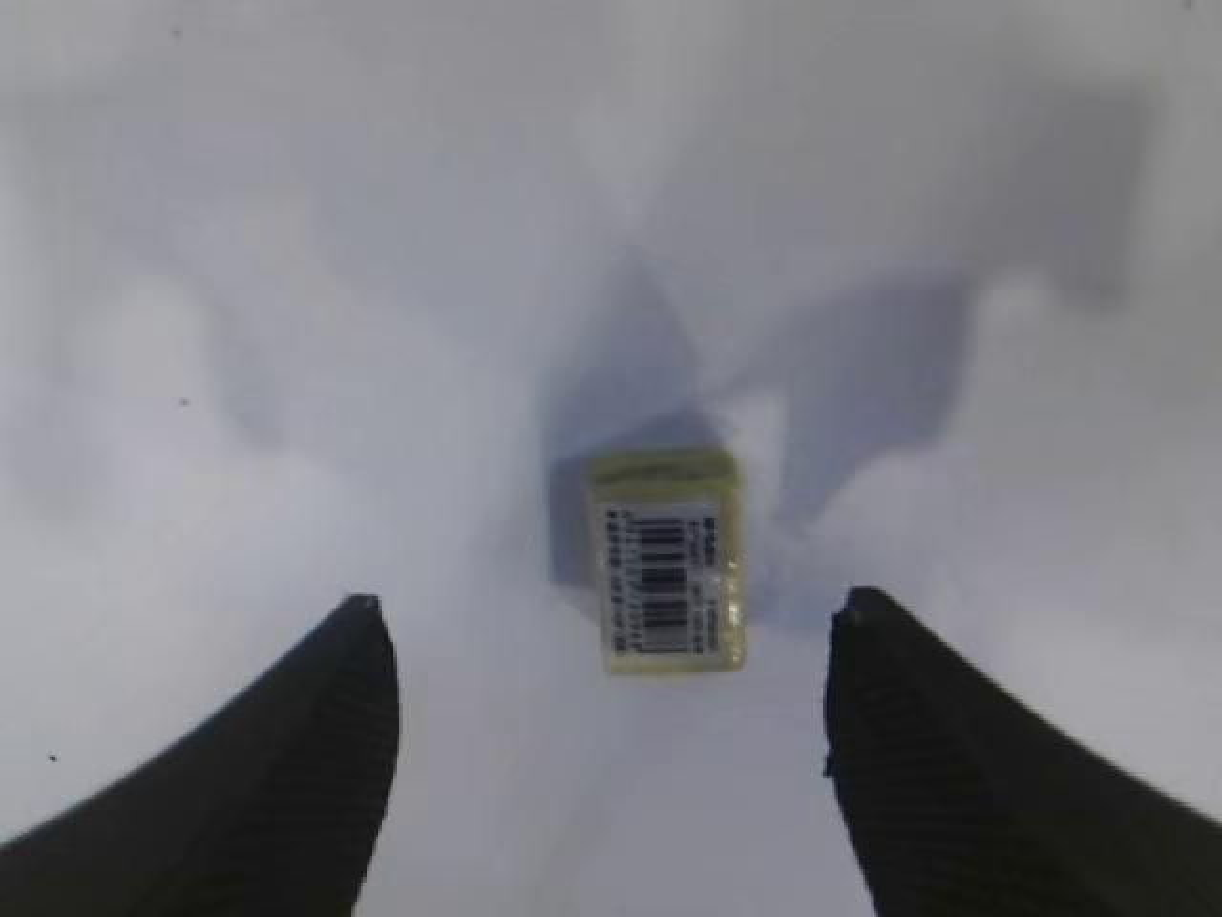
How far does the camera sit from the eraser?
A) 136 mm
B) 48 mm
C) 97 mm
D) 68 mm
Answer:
A
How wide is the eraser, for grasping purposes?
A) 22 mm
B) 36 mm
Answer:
A
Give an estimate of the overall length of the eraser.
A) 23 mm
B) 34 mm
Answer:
B
